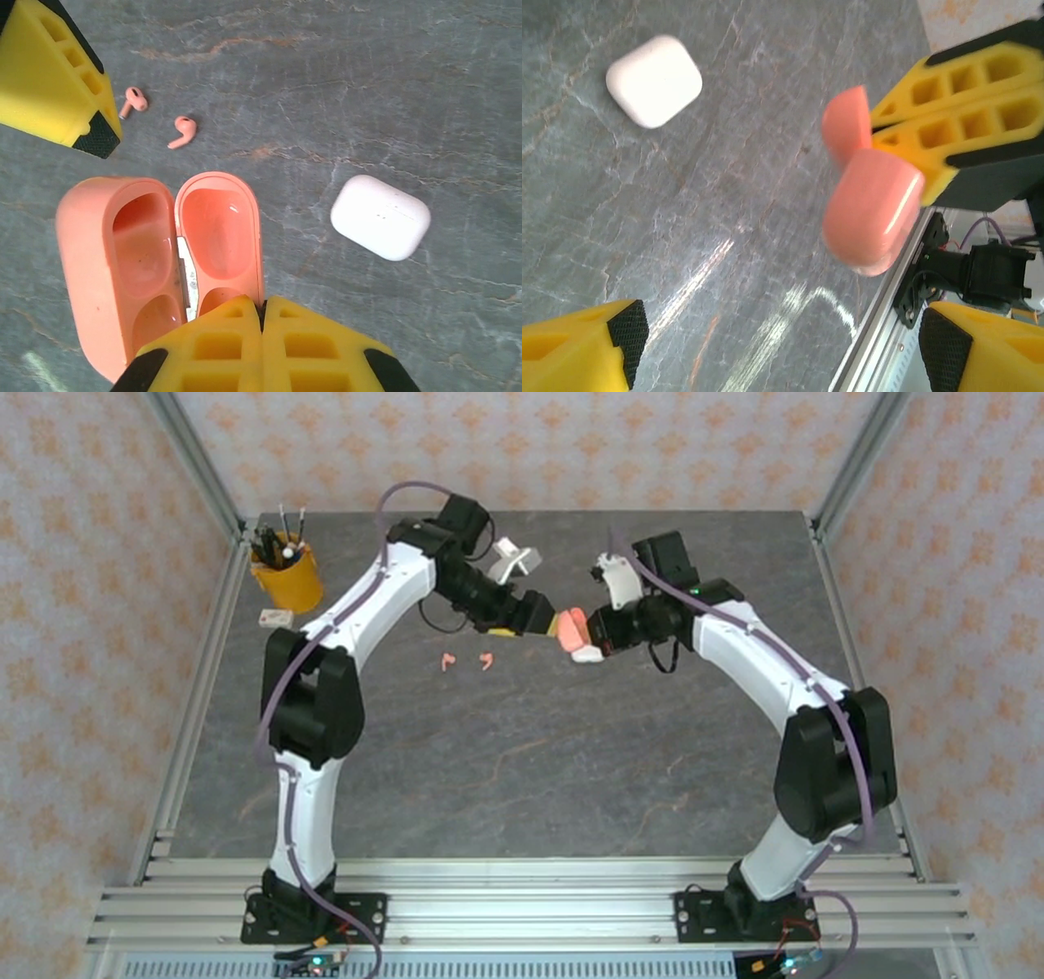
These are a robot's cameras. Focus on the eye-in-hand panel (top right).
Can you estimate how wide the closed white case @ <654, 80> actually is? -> 5.8cm.
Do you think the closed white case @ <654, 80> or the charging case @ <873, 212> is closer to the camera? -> The charging case.
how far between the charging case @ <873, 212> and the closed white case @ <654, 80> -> 17.5cm.
